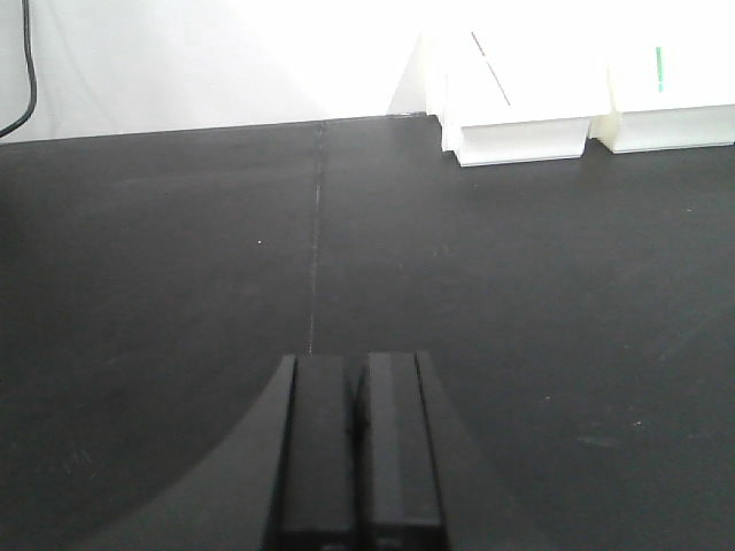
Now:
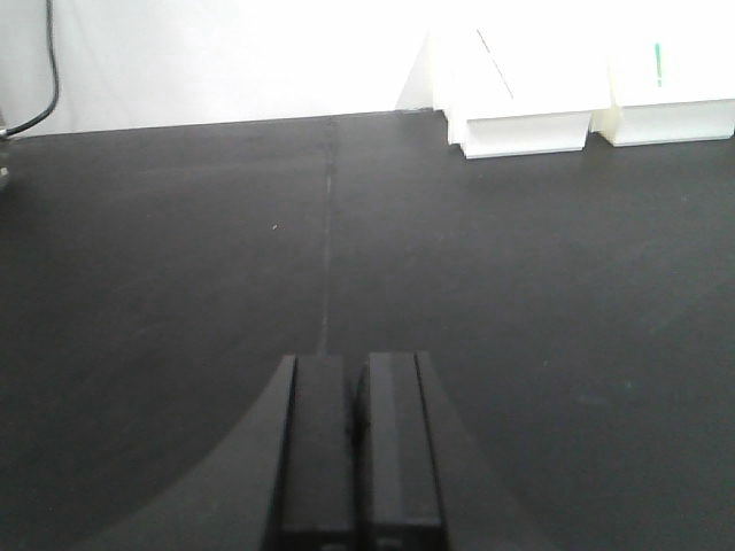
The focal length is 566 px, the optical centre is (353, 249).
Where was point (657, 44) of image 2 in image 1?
[658, 47]
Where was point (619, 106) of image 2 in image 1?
[619, 112]
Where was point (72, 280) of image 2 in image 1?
[43, 302]
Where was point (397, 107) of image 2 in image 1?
[389, 111]
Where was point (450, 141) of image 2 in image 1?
[444, 148]
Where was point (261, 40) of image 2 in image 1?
[247, 43]
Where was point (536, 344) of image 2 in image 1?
[538, 375]
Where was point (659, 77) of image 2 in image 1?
[660, 82]
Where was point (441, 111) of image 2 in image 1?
[434, 117]
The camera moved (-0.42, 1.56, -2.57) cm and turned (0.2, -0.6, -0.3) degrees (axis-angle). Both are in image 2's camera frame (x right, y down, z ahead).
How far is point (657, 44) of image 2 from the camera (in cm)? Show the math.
Same point in image 1: (658, 47)
Lens distortion: small
Corrected for the turn = (658, 47) rotated by (-0.2, 0.6, 0.3) degrees = (666, 50)
Disparity in x = 666 - 657 = 9 px, too small to triangulate
Estimated depth: about 59.9 cm
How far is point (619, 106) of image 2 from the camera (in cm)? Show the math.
Same point in image 1: (619, 112)
Lens distortion: small
Corrected for the turn = (619, 112) rotated by (-0.2, 0.6, 0.3) degrees = (627, 115)
Disparity in y = 115 - 106 = 9 px, too small to triangulate
Estimated depth: about 59.1 cm
